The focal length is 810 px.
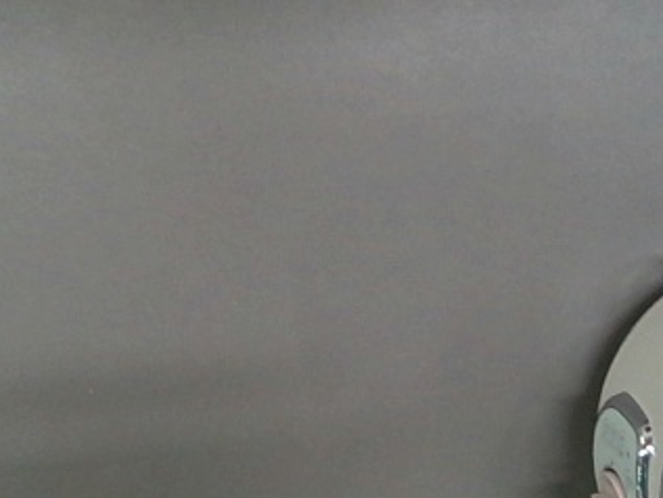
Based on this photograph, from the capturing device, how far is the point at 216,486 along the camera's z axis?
0.59 meters

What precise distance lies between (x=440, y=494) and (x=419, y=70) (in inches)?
12.03

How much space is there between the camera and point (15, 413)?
1.918ft

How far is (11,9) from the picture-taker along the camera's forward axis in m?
0.55

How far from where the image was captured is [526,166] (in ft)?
1.83

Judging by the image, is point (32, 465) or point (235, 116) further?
point (32, 465)

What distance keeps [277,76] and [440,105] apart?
112 mm

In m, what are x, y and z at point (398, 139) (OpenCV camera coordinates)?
(0.046, -0.075, 0.556)

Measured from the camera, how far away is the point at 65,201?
56.3 centimetres

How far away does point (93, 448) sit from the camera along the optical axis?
1.930ft

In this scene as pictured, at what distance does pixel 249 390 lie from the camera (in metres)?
0.58

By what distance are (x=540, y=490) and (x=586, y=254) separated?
7.00 inches

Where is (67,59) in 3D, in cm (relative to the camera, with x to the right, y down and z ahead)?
(-17.9, -12.8, 55.0)

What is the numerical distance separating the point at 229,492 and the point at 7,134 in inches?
11.82

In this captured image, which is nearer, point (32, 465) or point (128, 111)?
point (128, 111)

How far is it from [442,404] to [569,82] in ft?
0.79

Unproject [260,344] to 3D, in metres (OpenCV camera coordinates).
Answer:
(-0.051, 0.068, 0.577)

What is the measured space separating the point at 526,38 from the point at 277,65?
16.8 cm

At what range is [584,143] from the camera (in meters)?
0.56

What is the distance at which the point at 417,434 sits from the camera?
0.59m
